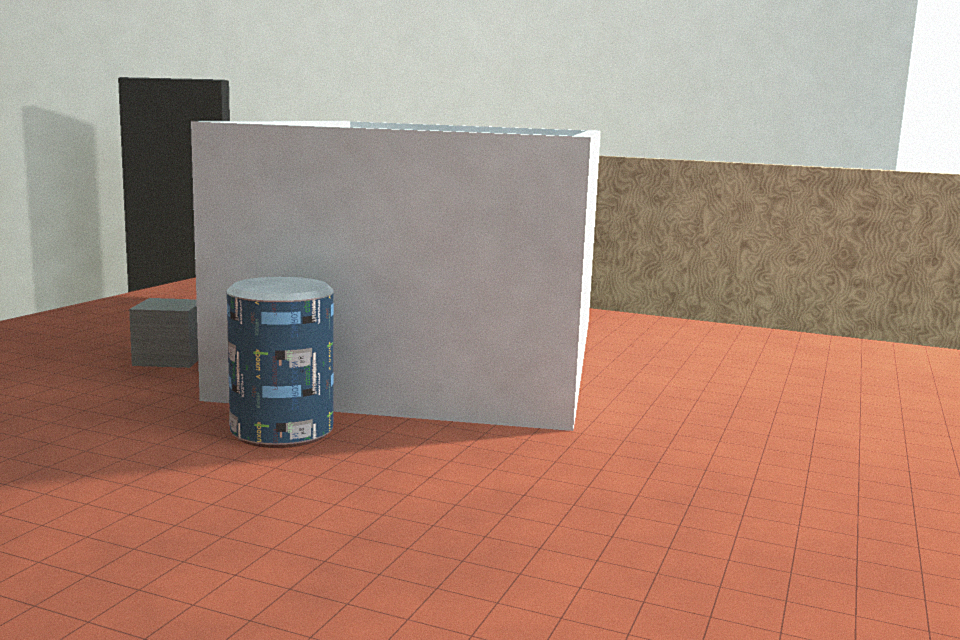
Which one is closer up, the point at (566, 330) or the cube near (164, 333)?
the point at (566, 330)
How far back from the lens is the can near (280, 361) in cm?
63.2 centimeters
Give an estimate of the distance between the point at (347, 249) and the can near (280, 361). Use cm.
11.4 centimeters
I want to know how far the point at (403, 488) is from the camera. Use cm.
58.7 centimeters
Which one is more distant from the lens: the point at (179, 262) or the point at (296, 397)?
the point at (179, 262)
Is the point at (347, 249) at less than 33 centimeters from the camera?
no
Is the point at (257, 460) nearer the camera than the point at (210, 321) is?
yes
